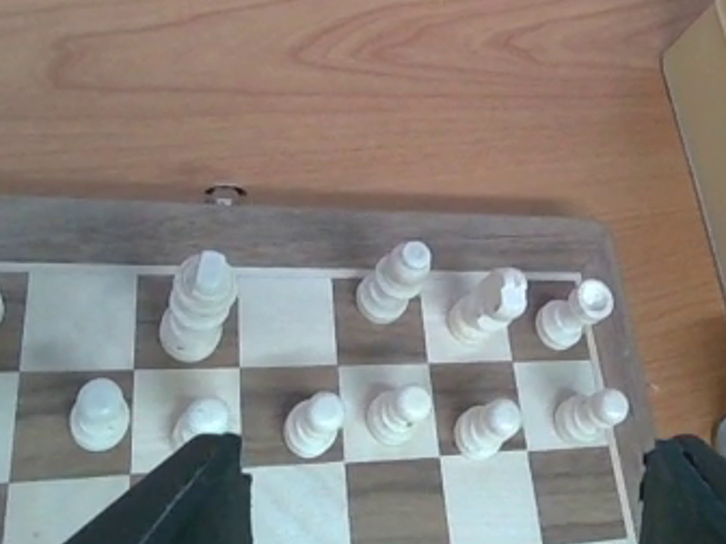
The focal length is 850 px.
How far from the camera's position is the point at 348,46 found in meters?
0.35

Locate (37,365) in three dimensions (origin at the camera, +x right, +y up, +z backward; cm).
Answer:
(-9.1, -2.6, -25.1)

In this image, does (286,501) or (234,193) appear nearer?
(286,501)

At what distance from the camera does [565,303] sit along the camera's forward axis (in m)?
0.29

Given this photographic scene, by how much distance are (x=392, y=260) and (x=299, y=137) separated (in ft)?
0.32

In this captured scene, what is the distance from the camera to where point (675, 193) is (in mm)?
371

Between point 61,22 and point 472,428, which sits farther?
point 61,22

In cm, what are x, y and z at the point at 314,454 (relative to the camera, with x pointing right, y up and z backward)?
(-1.4, -5.3, -25.9)

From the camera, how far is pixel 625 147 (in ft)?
1.23

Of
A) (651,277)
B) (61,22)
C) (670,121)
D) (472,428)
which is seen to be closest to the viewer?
(472,428)

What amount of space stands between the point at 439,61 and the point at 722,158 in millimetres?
132

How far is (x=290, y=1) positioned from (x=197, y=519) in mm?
306

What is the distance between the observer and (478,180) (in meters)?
0.34

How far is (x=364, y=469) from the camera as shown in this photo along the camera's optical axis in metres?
0.26

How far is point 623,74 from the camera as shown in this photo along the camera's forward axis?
0.39 m

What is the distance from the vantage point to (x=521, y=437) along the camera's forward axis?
0.923ft

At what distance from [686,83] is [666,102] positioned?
0.048ft

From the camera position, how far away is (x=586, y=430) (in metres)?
0.28

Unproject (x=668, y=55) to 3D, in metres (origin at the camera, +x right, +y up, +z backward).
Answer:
(0.149, 0.105, -0.393)

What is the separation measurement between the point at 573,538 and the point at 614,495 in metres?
0.02

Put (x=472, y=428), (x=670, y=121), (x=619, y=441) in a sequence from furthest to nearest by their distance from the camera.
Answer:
(x=670, y=121)
(x=619, y=441)
(x=472, y=428)

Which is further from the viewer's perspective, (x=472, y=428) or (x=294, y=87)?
(x=294, y=87)
